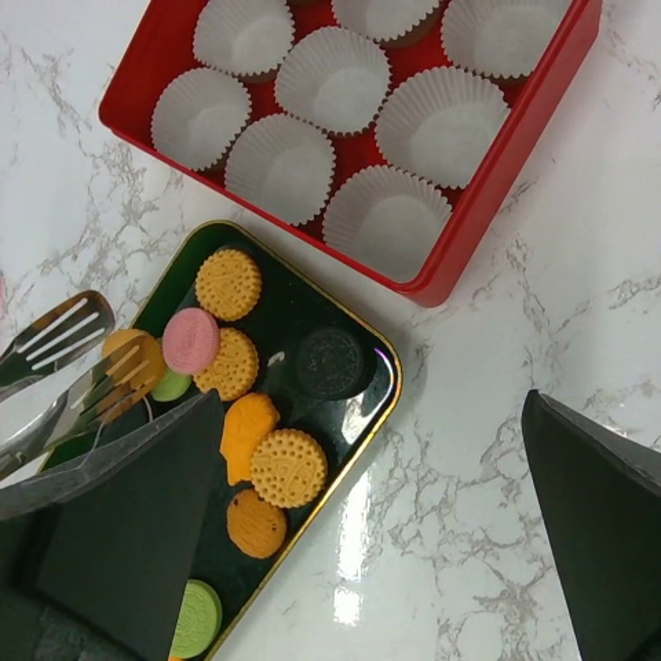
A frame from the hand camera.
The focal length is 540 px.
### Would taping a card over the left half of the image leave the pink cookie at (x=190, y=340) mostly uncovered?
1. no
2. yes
1

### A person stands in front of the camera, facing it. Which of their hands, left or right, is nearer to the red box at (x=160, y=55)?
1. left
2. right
2

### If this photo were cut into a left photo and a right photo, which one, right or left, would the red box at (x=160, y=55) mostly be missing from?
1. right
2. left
1

